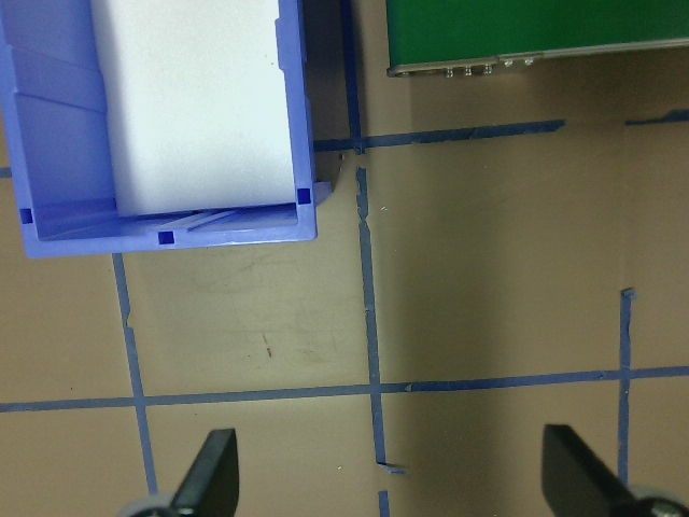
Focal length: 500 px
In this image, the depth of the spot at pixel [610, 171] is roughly 450 millimetres.
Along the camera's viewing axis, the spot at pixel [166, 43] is 421 millimetres out.
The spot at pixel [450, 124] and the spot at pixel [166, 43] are 255 millimetres apart.
